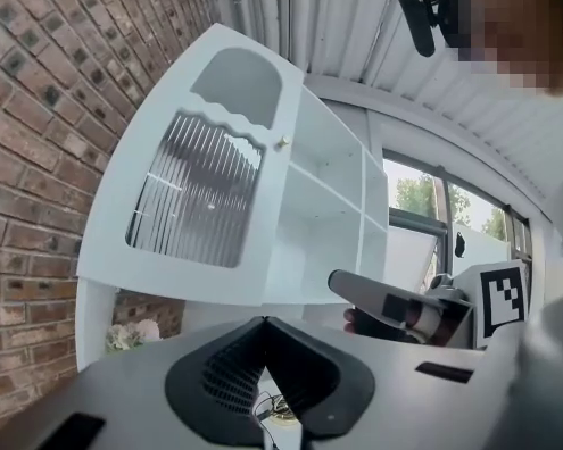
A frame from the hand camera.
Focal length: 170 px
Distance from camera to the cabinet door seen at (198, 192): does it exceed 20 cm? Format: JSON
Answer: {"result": true}
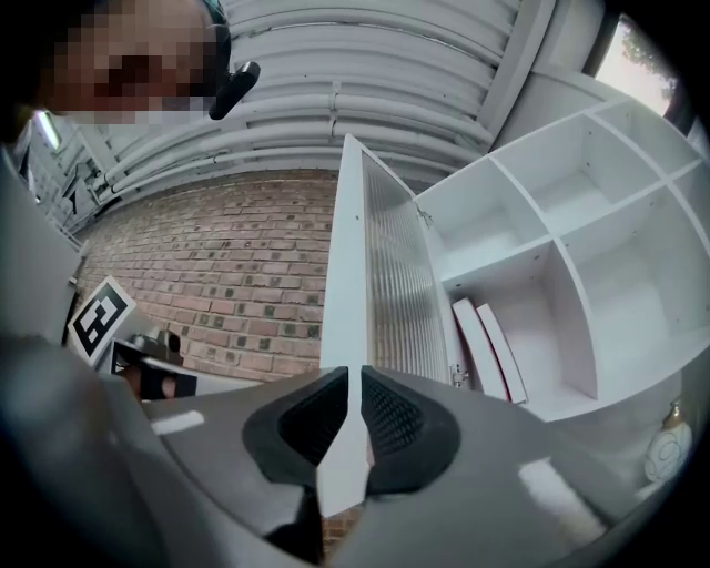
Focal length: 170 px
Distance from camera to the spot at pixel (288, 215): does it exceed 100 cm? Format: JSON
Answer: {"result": false}
